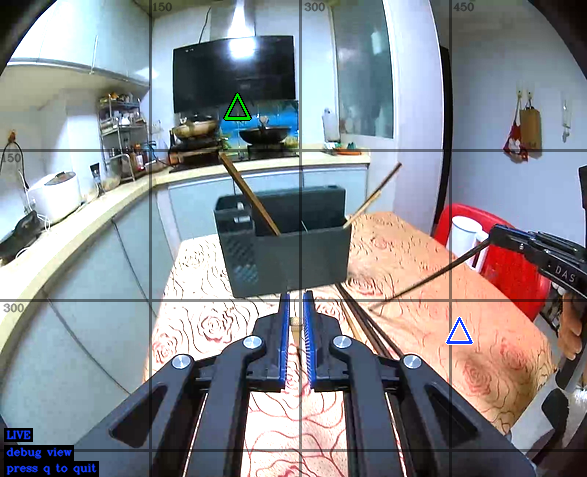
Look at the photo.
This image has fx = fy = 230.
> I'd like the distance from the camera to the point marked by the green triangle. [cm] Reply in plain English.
Roughly 138.4 centimeters.
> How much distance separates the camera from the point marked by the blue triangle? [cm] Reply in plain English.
The point marked by the blue triangle sits about 27.2 centimeters away.
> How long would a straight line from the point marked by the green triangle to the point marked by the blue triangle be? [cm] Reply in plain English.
That's roughly 171.9 centimeters.
